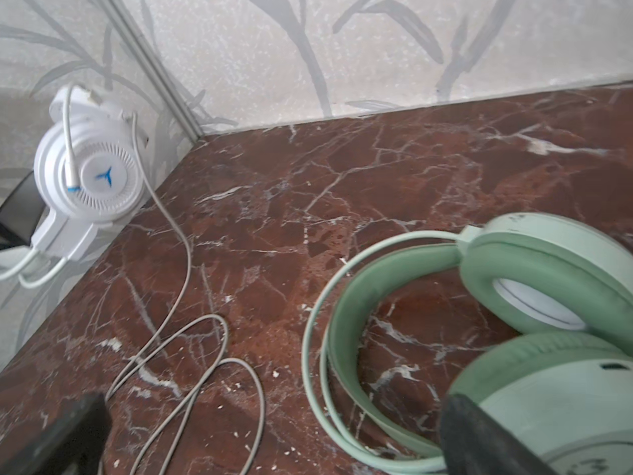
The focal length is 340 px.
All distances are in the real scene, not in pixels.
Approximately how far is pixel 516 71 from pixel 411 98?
14.1 cm

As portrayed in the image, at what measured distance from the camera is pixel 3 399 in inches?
18.19

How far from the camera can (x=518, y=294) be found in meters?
0.265

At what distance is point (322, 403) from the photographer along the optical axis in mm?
312

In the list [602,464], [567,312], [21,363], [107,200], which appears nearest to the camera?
[602,464]

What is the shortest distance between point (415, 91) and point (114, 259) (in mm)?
596

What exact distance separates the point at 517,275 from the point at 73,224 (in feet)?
1.153

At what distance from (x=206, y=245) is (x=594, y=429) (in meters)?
0.456

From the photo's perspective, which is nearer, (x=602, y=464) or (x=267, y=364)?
(x=602, y=464)

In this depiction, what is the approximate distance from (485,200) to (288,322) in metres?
0.243

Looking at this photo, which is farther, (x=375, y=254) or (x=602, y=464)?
(x=375, y=254)

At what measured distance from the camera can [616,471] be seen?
202mm

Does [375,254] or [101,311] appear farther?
[101,311]

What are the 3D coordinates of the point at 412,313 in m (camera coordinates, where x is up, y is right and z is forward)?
(-0.065, 0.086, 0.336)

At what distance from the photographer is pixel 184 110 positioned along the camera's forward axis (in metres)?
0.798

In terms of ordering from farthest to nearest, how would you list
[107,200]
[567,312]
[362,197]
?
[362,197] → [107,200] → [567,312]

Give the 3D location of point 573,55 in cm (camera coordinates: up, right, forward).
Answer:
(21.2, 31.0, 45.5)

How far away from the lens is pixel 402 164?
46.8 centimetres

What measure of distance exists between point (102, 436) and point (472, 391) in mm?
184

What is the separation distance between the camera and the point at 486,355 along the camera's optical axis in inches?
8.08

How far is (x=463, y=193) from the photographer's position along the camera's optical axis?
1.325ft

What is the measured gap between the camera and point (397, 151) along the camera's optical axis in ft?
1.608

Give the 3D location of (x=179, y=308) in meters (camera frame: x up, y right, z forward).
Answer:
(-0.091, -0.189, 0.448)
